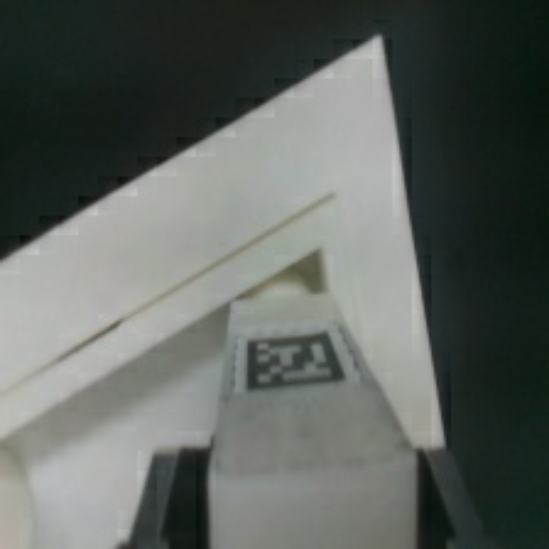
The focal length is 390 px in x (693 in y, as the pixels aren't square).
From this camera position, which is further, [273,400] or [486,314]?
[486,314]

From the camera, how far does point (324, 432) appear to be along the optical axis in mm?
64

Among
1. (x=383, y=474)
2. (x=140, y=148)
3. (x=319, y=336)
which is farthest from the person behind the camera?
(x=140, y=148)

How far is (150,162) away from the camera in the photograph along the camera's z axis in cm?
14.0

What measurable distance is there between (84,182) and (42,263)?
3.0cm

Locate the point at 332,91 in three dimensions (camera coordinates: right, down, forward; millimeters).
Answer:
(16, -29, 112)

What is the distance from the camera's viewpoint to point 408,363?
4.72 inches

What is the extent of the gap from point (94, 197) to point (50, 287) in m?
0.031

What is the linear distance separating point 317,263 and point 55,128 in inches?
3.77

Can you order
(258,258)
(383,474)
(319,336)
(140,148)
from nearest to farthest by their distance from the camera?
1. (383,474)
2. (319,336)
3. (258,258)
4. (140,148)

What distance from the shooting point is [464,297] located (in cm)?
15.1

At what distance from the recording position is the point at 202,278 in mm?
116

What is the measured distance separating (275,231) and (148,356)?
0.200 feet

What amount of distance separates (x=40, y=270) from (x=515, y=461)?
0.178m

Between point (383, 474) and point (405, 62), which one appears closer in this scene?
point (383, 474)

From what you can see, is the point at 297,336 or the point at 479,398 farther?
the point at 479,398

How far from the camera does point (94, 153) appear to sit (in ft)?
0.453

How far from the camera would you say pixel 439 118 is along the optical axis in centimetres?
14.4

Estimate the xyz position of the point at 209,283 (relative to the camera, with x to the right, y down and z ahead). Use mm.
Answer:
(-21, 2, 116)

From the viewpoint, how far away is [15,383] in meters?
0.117

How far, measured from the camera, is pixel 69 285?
0.375 ft

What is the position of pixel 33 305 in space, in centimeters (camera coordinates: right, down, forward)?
(-7.2, 0.6, 11.5)

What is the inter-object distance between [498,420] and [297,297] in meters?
0.094
